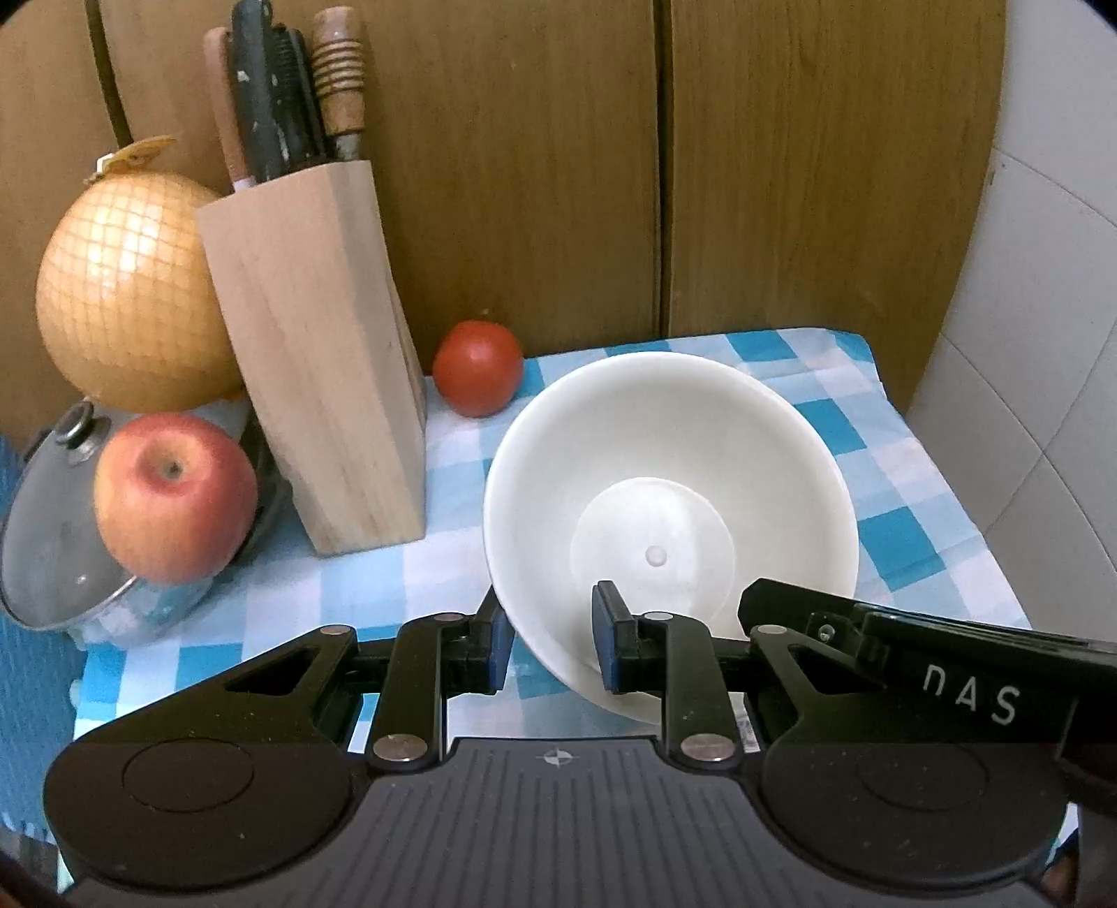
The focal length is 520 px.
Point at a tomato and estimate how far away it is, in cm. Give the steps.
Location: (479, 360)
Opposite edges: (456, 411), (499, 325)
Span in the image = sqrt((499 - 456)**2 + (411 - 325)**2) = 96 px
Physical span ~ 6.8 cm
Depth = focal length * physical span / span in the image = 520 * 6.8 / 96 = 36.8 cm
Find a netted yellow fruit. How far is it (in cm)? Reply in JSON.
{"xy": [126, 301], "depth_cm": 18.1}
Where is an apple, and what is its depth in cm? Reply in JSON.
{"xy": [172, 480], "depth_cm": 17.4}
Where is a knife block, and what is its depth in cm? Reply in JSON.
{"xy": [297, 253], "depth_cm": 20.0}
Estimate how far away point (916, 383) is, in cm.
52.8
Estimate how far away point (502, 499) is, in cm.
14.0
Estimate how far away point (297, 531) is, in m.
0.318
